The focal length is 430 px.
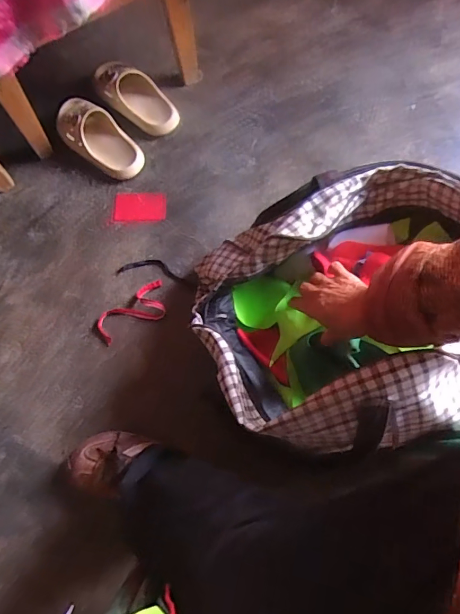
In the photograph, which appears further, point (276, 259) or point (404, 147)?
point (404, 147)

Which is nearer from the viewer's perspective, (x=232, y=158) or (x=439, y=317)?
(x=439, y=317)

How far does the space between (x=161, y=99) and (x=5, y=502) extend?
0.79m

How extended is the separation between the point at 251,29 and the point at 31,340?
2.651 ft

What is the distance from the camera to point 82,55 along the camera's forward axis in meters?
1.01

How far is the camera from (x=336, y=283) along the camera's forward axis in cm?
54.9

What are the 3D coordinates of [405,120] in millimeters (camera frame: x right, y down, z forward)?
(356, -379, 862)

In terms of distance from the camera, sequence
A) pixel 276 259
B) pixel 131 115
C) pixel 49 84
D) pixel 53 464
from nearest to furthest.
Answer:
pixel 276 259 < pixel 53 464 < pixel 131 115 < pixel 49 84

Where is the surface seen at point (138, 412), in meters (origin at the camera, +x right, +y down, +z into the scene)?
(-0.153, 0.176, 0.709)

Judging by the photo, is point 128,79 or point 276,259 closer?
point 276,259

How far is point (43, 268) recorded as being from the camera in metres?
0.80

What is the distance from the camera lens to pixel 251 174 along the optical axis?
0.84 m

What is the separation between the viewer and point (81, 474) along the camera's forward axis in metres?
0.64

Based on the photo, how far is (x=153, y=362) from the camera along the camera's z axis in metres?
0.74

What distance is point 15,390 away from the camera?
72.3 cm

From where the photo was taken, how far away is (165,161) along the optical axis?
0.87 metres

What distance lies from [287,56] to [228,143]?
0.870ft

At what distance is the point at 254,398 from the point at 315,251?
0.26 m

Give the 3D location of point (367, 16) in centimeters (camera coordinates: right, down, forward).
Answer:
(30.6, -64.6, 94.5)

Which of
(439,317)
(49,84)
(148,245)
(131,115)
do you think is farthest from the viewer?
(49,84)

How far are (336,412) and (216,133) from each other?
24.58 inches

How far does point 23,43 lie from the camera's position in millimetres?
565

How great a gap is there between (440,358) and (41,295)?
66.3 centimetres
